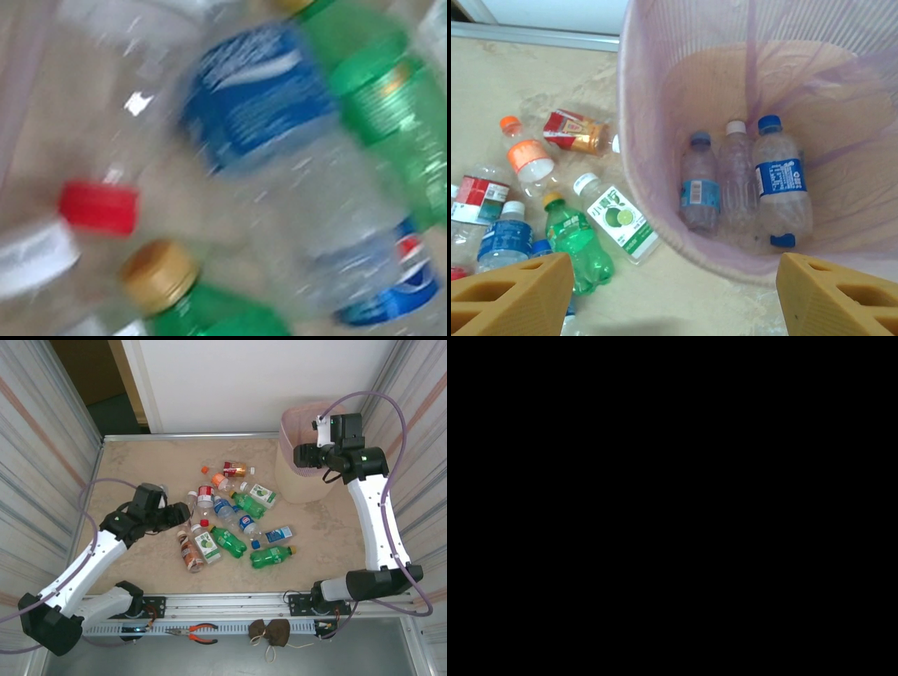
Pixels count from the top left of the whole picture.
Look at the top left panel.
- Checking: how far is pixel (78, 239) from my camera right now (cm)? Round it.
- Around 27 cm.
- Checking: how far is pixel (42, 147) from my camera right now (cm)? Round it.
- Around 26 cm.
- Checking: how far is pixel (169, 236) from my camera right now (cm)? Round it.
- Around 30 cm.
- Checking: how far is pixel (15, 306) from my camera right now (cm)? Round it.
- Around 25 cm.
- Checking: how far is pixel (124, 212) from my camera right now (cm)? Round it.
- Around 24 cm.
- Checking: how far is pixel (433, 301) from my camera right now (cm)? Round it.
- Around 32 cm.
